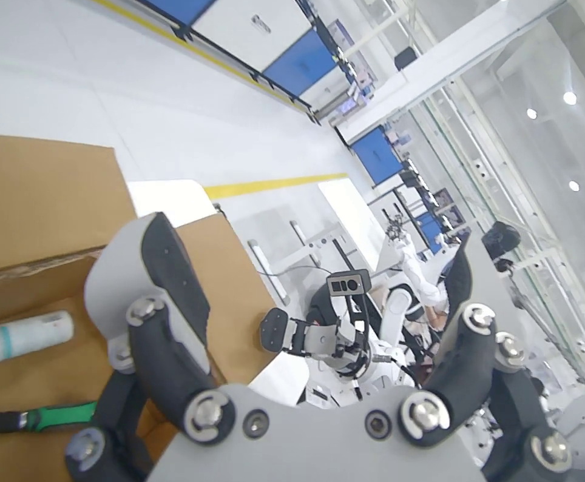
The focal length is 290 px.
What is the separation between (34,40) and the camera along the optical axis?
1.36m

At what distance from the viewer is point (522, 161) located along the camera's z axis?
549.5 centimetres

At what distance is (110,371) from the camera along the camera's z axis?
41.9cm

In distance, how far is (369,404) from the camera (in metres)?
0.06

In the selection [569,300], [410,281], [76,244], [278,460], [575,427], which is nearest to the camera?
[278,460]

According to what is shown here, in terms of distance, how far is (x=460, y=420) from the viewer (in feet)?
0.20

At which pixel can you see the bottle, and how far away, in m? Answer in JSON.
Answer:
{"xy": [12, 339], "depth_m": 0.321}

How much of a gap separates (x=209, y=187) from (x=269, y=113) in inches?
90.97

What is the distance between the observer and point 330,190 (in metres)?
1.84

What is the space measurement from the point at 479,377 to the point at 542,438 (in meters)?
0.02

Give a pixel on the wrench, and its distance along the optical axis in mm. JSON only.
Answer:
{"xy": [37, 418], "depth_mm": 324}

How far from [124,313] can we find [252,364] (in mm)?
342

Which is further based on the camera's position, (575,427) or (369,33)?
(369,33)

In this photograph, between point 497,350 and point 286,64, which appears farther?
point 286,64

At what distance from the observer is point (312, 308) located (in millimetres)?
2067

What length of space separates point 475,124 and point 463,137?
34.1 centimetres

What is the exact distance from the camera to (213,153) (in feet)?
7.29

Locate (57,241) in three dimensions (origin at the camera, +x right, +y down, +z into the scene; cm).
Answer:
(-22.7, 0.1, 29.0)

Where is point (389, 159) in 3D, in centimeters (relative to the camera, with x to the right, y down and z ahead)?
(221.7, -187.6, 638.4)
